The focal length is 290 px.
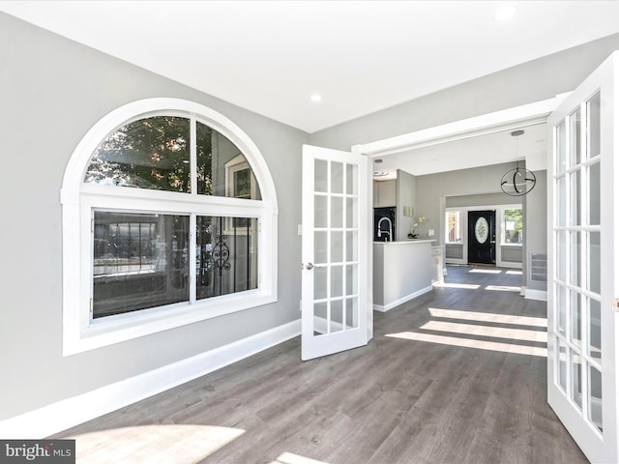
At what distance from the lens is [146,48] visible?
2.05 m

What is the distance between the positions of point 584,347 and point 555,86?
1786 mm

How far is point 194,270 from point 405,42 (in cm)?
253

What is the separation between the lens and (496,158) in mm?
5871

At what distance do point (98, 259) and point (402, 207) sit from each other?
6.46m

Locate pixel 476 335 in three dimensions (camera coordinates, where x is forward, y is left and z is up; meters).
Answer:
(3.56, -2.06, -1.29)

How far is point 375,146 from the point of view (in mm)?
3100

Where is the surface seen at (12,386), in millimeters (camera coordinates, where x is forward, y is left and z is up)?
(1733, 1792, -930)

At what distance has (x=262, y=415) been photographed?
2.02 meters

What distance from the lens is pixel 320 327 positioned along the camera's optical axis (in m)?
3.10

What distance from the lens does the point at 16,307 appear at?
5.75 feet

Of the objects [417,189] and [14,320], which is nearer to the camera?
[14,320]

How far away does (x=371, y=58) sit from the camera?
217 cm

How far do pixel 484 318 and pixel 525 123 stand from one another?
306 centimetres

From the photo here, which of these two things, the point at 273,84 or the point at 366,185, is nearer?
the point at 273,84

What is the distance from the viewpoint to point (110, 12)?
1.72 m

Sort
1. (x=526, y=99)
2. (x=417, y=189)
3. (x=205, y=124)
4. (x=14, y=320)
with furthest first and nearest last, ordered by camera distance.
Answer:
(x=417, y=189)
(x=205, y=124)
(x=526, y=99)
(x=14, y=320)

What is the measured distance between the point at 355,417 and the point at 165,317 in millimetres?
1689

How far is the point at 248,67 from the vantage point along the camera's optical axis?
228 cm

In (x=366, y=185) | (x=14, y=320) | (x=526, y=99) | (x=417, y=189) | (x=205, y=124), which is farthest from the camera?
(x=417, y=189)

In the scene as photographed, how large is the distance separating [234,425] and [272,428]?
0.26 metres

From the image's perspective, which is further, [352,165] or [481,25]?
[352,165]

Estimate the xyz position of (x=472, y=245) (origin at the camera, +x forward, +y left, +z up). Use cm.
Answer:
(1062, -602, -48)
